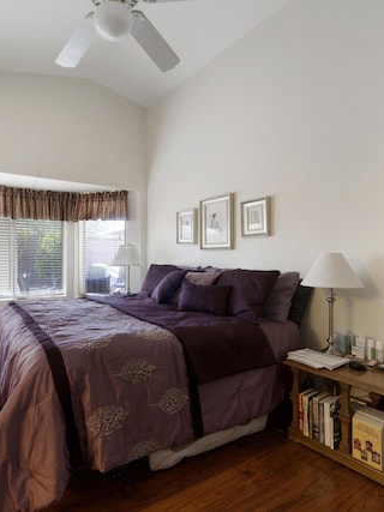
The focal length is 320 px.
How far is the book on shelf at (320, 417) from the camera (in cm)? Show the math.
Opposite edges: (321, 392), (314, 439)
Real size ~ 28.6 cm
Size in the image = sqrt((321 - 314)**2 + (439 - 392)**2) = 48 px
Distance from the camera = focal length * real size / size in the image = 320 * 28.6 / 48 = 190.7 cm
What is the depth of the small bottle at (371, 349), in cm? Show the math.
Opposite edges: (370, 337), (370, 361)
Real size ~ 15.3 cm
Size in the image = 361 - 337 = 24 px
Distance from the camera = focal length * real size / size in the image = 320 * 15.3 / 24 = 204.0 cm
